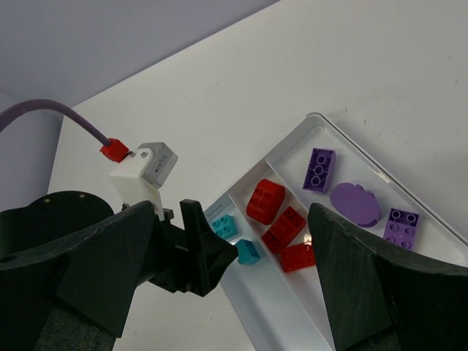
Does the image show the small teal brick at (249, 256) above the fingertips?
no

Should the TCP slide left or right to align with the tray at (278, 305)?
right

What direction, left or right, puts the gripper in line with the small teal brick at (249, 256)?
right

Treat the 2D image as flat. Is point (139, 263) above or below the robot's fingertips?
below

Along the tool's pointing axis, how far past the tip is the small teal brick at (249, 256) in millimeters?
91

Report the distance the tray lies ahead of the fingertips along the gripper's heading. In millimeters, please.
33

